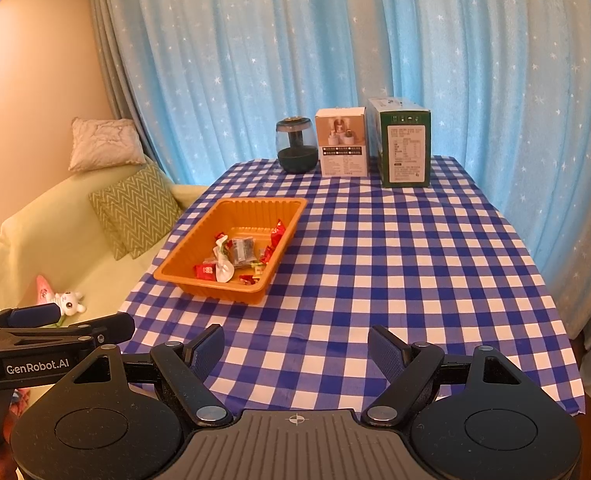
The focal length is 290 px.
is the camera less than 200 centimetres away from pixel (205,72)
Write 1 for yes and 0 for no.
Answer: 1
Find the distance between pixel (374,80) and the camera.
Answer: about 80.1 centimetres
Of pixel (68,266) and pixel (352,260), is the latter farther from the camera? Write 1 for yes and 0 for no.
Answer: 0
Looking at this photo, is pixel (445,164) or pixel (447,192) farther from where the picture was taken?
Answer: pixel (445,164)
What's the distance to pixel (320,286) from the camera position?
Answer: about 47.8 centimetres
